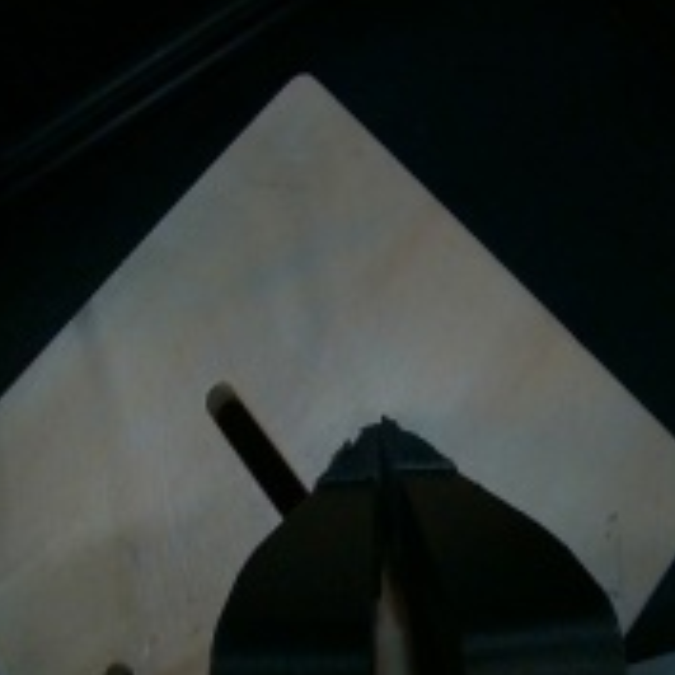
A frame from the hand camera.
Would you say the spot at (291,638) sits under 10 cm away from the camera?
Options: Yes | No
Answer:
Yes
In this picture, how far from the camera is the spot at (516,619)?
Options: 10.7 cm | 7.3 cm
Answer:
7.3 cm
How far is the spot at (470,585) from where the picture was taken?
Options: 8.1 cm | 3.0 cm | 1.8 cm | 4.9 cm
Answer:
8.1 cm
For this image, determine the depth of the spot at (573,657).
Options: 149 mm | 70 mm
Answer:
70 mm
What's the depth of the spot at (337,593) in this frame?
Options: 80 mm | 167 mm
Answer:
80 mm
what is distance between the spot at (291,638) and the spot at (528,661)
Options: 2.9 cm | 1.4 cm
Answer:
2.9 cm
